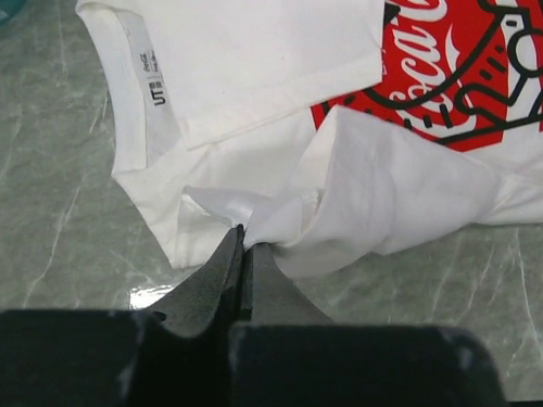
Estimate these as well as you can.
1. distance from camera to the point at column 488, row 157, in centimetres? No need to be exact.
36 cm.
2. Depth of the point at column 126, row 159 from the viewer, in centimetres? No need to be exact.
36 cm.
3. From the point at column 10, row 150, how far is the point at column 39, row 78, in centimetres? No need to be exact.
7 cm.
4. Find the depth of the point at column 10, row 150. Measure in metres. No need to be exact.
0.37 m.
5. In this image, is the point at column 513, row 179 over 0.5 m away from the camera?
Nope.
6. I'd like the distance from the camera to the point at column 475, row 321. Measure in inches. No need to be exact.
15 in.
